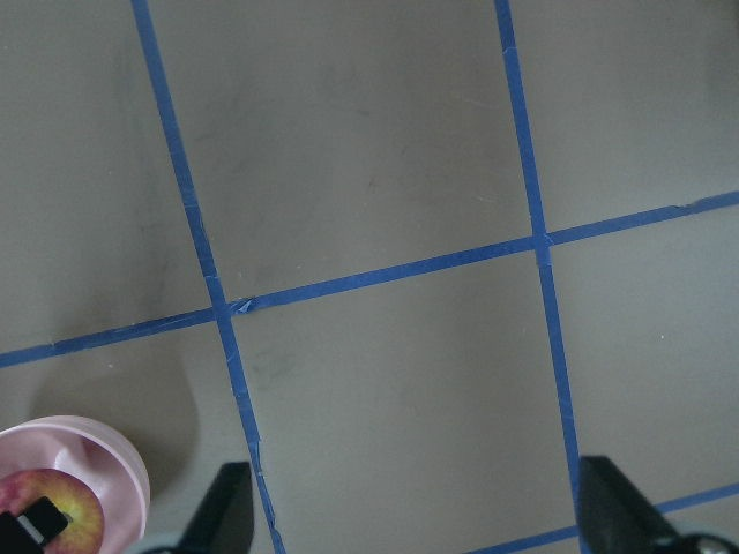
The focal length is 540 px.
the apple left or right of hand	Left.
the apple z distance from camera	0.33 metres.
hand-cam up/down offset from the tool axis to the apple	Down 0.09 metres.
